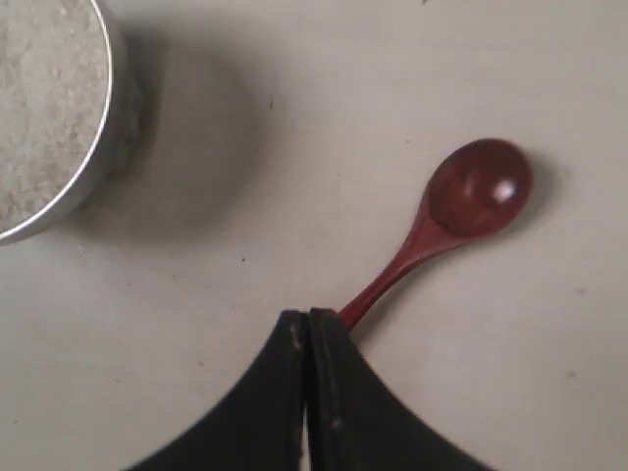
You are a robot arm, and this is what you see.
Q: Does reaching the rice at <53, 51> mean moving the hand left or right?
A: left
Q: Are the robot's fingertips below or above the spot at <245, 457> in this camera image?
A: above
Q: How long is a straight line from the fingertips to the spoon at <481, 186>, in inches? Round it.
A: 5 inches
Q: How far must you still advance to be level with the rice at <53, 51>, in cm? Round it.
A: 12 centimetres
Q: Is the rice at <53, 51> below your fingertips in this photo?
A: no
